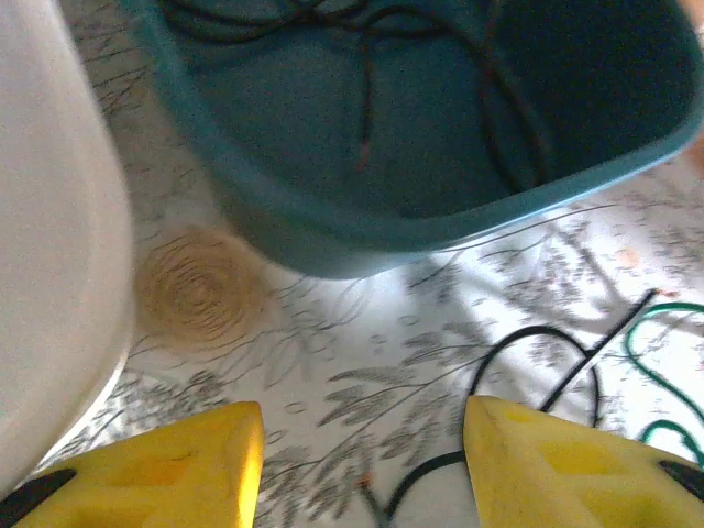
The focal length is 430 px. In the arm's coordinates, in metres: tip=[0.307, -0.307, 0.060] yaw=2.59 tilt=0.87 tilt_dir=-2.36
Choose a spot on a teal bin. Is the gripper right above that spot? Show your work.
Teal bin: at (363, 237)
Spot straight below the gripper: (326, 426)
Gap right in the picture ≈ -0.008 m (measured parallel to the ground, though from here the point appears right of the landing spot)
Gap up in the picture ≈ 0.032 m
Picture right, in the arm's axes = (cos(yaw), sin(yaw)) = (cos(2.59), sin(2.59)) = (-0.852, 0.524)
Picture up, in the arm's axes = (-sin(yaw), cos(yaw)) = (-0.524, -0.852)
Move = gap right · picture right + gap up · picture up = -0.008 · (-0.852, 0.524) + 0.032 · (-0.524, -0.852) = (-0.010, -0.031) m
New position = tip + move = (0.307, -0.307) + (-0.010, -0.031) = (0.297, -0.338) m
Distance to move = √((-0.010)² + (-0.031)²) = 0.033 m
Lined up (within 0.02 m)? 0.033 ≥ 0.02, so no
